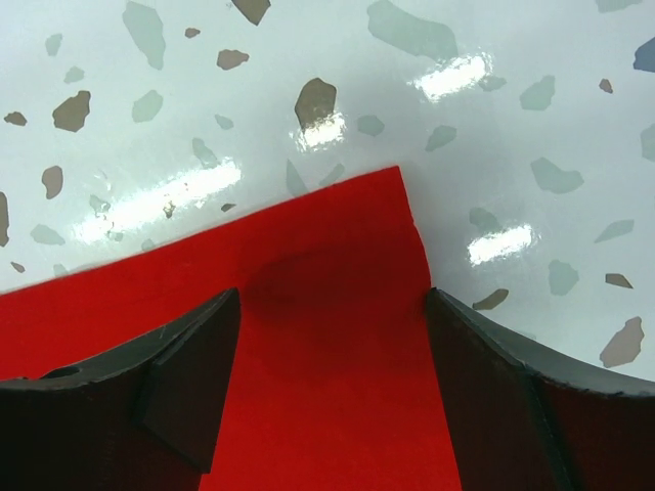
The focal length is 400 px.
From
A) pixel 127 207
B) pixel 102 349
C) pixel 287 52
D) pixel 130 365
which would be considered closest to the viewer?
pixel 130 365

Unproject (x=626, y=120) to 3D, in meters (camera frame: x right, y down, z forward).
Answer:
(0.095, -0.043, 0.130)

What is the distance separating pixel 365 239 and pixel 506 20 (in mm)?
84

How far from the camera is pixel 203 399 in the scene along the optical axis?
11.0 centimetres

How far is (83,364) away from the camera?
0.081m

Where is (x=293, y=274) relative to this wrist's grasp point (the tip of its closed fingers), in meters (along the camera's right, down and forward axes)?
(-0.015, -0.009, 0.007)

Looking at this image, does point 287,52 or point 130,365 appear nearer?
point 130,365

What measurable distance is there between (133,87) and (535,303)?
16.8 cm

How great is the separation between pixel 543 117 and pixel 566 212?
34 mm

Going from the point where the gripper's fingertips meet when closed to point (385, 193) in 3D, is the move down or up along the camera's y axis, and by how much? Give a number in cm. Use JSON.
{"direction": "up", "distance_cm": 3.9}

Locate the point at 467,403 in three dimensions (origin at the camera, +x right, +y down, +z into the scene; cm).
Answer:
(3.5, 4.0, 10.6)

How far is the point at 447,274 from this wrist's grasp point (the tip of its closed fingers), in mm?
45

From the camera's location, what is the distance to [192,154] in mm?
148

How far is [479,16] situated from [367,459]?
0.176 m

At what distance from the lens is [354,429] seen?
173 mm

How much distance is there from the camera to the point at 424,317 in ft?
0.513

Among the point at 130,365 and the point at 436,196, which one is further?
the point at 436,196

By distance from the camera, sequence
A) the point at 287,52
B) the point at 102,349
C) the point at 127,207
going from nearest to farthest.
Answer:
1. the point at 287,52
2. the point at 127,207
3. the point at 102,349

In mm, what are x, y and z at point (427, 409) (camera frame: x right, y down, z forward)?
(38, 66, 167)

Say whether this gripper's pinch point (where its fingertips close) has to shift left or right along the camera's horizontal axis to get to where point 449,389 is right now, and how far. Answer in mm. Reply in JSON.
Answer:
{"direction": "right", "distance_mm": 36}

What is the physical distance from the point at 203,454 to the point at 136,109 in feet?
0.390

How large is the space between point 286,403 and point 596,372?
0.420ft

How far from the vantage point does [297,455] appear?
18.0cm

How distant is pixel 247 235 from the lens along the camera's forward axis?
155mm

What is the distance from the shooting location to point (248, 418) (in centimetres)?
17.7

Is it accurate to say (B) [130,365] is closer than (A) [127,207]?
Yes

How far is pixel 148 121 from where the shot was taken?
0.146 metres
